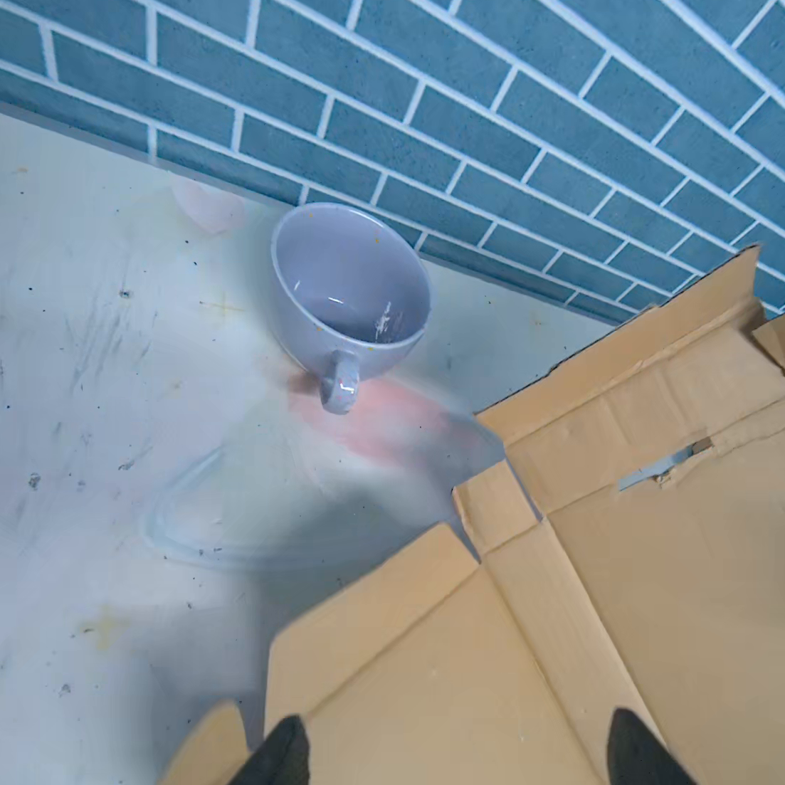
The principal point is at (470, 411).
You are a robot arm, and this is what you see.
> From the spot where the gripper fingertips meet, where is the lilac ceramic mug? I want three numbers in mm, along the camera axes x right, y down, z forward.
(-84, -185, 302)
